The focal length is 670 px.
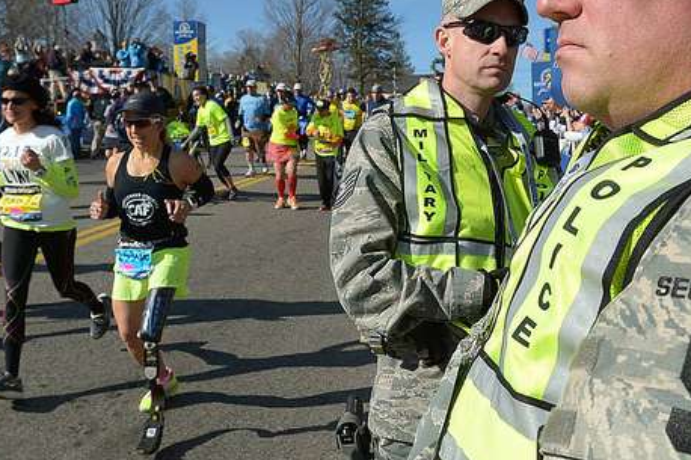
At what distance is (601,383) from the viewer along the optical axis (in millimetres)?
685

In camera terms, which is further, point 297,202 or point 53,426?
point 297,202

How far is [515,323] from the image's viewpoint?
0.96 m

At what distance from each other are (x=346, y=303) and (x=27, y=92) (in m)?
3.84

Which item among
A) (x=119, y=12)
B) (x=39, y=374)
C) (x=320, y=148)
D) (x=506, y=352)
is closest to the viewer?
(x=506, y=352)

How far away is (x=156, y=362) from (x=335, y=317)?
7.77ft

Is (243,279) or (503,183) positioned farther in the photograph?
(243,279)

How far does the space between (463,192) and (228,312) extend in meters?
4.29

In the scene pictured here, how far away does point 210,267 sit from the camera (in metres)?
7.80

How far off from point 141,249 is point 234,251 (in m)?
4.40

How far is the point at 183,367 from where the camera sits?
5035mm

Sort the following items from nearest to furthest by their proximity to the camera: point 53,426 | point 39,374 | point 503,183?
point 503,183 → point 53,426 → point 39,374

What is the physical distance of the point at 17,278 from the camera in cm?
466

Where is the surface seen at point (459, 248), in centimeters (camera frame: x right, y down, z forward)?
(39, 6, 227)

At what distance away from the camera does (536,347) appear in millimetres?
901

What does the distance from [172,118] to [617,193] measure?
1290cm

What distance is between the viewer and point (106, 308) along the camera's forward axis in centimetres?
576

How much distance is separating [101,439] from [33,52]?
3045 cm

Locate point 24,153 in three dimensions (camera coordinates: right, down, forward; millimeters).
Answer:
(-2198, -536, 4930)

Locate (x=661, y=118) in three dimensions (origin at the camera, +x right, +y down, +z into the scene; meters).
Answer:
(0.49, -0.17, 0.99)

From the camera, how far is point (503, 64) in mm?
2473

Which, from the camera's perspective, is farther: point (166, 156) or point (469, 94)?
point (166, 156)

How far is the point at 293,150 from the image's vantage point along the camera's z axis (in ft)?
38.6
